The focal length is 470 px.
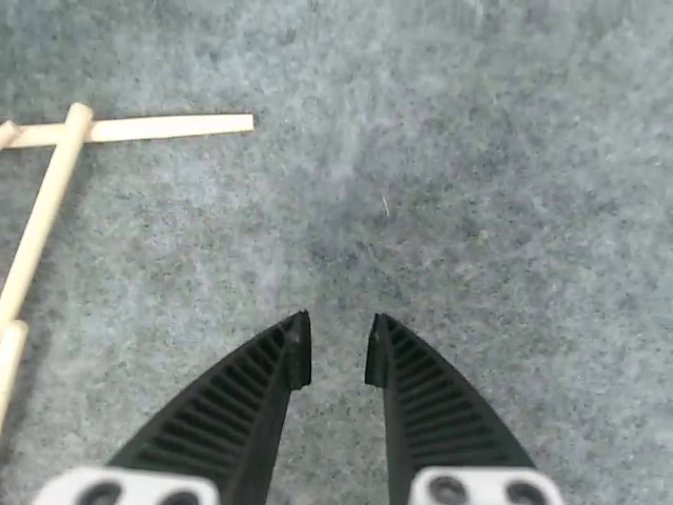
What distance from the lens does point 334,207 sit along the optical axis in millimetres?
143

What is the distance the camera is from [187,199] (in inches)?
5.62

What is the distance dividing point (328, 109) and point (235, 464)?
0.328 ft

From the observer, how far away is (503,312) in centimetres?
14.5

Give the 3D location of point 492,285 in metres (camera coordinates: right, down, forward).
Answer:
(0.044, 0.010, 0.145)

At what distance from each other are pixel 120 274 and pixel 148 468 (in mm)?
81

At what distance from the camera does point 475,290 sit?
14.5 cm

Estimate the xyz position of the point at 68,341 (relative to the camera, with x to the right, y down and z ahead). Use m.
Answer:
(-0.085, 0.027, 0.145)

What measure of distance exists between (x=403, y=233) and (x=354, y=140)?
0.103ft

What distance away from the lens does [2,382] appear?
0.138m

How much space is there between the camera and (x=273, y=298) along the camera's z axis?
144mm

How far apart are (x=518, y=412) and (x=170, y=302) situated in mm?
112

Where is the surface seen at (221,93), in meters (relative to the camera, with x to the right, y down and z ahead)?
(-0.037, -0.047, 0.141)

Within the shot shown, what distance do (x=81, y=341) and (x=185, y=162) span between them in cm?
6.3

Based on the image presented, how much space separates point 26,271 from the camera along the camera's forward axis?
140 millimetres

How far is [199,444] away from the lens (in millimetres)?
84

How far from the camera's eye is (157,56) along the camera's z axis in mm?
140

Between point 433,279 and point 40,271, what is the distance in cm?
11.9
